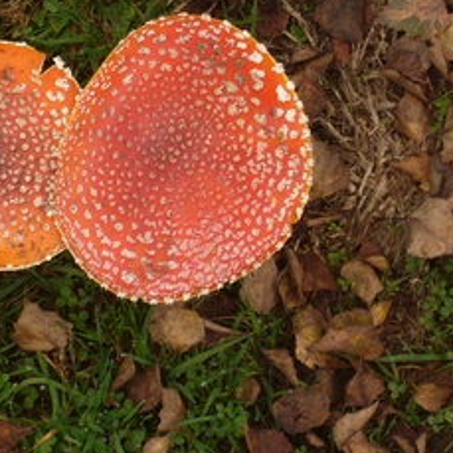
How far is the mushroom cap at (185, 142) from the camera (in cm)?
152.2
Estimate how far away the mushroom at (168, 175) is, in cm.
152.2
